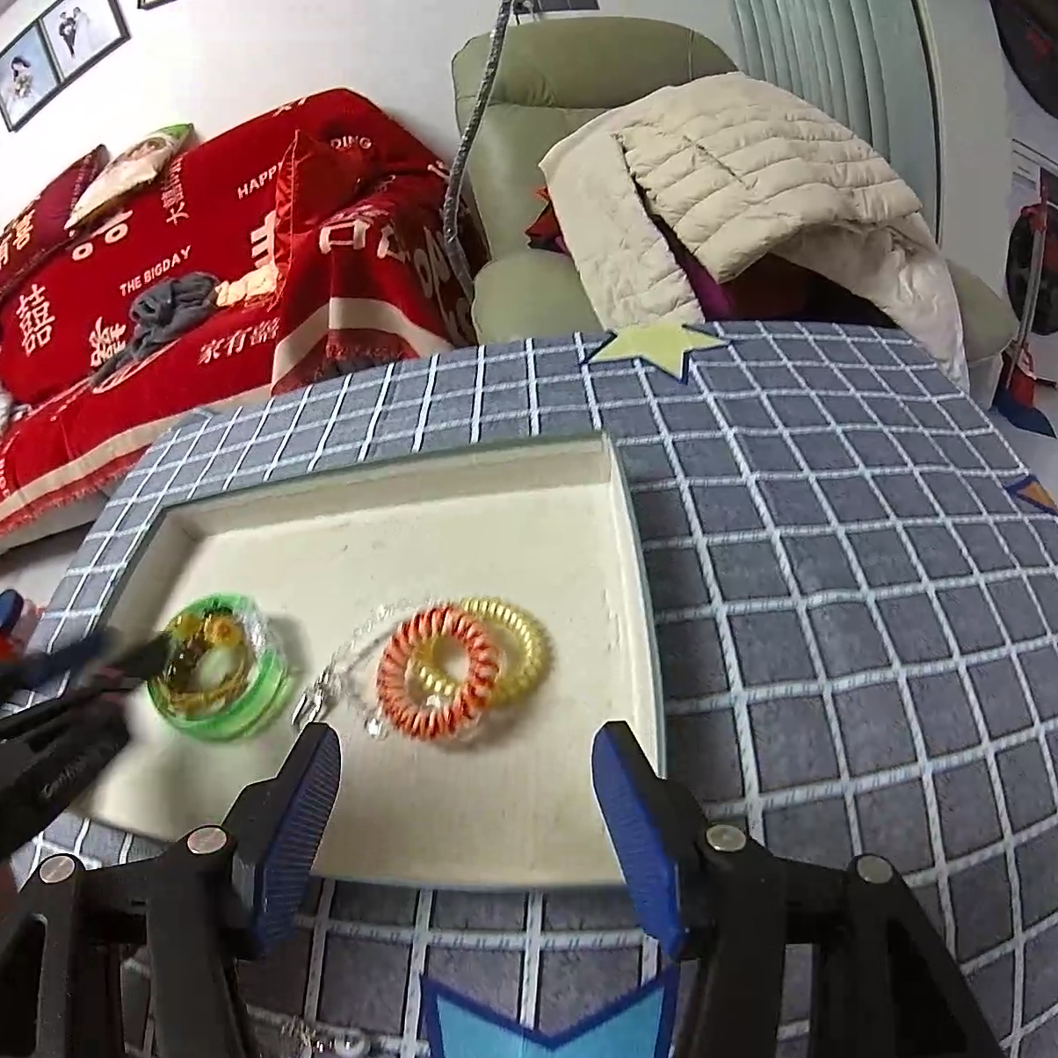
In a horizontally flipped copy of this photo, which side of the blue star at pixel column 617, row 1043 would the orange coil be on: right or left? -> right
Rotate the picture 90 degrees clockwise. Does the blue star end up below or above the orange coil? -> below
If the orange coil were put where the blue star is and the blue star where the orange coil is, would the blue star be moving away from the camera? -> yes
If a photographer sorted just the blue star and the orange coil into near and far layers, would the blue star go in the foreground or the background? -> the foreground
